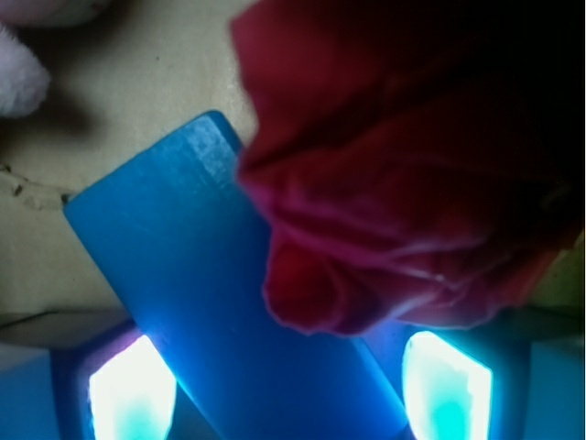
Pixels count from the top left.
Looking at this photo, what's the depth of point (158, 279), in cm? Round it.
Roughly 6 cm.
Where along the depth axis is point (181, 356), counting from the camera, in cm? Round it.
6 cm or so.
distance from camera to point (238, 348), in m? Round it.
Its depth is about 0.06 m.
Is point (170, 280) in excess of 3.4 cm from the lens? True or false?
true
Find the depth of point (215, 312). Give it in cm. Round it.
Maybe 6 cm.
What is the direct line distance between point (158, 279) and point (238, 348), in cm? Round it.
Approximately 2 cm.
